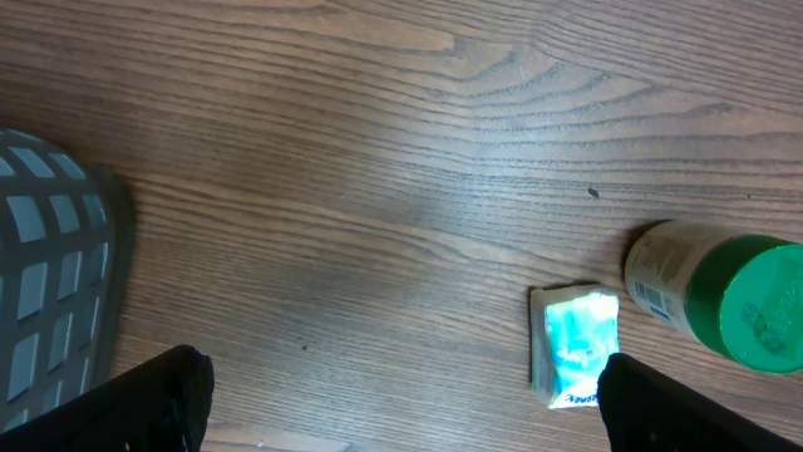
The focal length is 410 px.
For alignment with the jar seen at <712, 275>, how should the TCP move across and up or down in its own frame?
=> 6.1 in right / 1.5 in down
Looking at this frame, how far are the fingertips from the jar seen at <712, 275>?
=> 7.4 in
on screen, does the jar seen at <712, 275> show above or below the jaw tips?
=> above
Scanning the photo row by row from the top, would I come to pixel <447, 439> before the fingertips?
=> no
